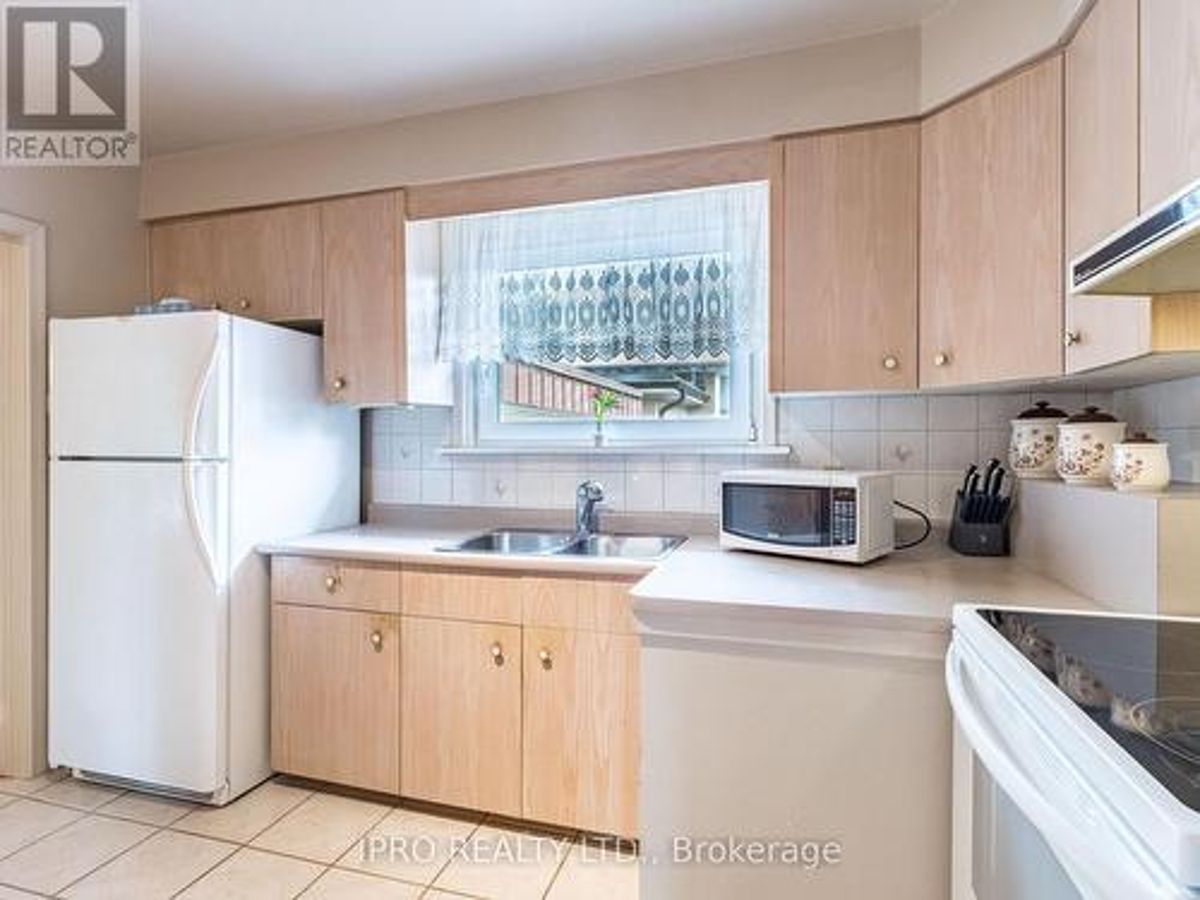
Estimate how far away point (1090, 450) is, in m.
1.45
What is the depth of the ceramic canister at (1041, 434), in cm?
174.1
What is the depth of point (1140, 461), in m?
1.25
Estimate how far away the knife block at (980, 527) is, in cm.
179.9
